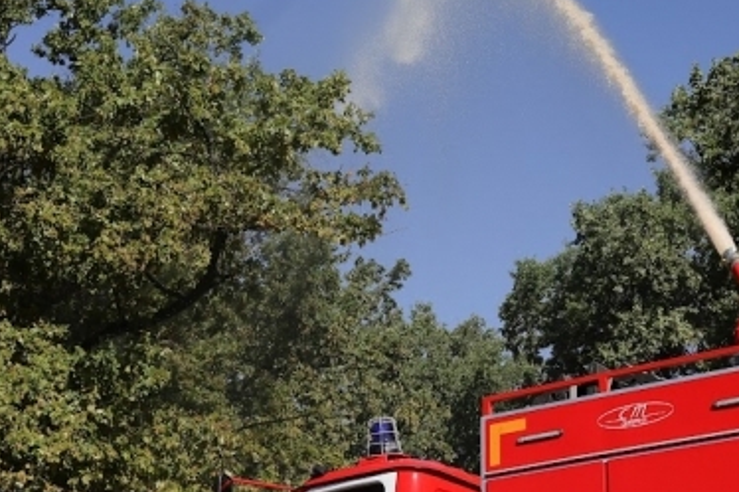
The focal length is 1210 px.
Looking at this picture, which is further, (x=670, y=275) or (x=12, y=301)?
(x=670, y=275)

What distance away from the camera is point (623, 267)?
2955cm

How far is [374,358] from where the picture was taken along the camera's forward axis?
35.0 metres

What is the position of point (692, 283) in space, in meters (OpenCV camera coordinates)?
(7.52, 0.87, 27.73)

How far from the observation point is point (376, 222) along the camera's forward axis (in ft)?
68.0

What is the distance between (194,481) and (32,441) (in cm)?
333

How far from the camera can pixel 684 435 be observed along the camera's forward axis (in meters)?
5.84

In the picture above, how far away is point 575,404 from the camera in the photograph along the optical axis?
6.40 meters

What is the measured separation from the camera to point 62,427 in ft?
50.4

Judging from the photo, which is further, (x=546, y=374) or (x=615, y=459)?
(x=546, y=374)

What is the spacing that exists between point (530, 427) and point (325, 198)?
1400cm

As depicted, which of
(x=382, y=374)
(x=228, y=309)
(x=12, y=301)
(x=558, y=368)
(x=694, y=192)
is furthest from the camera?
(x=382, y=374)

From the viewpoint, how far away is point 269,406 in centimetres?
2949

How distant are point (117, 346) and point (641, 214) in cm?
1543

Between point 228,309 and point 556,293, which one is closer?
point 228,309

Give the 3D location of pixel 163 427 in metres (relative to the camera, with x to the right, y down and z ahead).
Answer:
(-2.97, 2.63, 17.65)

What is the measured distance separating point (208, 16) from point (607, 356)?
453 inches

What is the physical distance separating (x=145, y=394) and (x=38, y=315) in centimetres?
222

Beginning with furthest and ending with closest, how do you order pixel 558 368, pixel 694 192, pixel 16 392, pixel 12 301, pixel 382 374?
1. pixel 382 374
2. pixel 558 368
3. pixel 12 301
4. pixel 16 392
5. pixel 694 192

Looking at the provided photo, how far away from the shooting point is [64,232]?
1667 cm

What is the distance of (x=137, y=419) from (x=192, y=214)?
3.13 m

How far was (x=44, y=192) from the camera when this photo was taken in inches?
664

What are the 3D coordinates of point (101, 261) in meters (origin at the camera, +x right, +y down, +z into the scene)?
(-3.65, 0.22, 16.90)
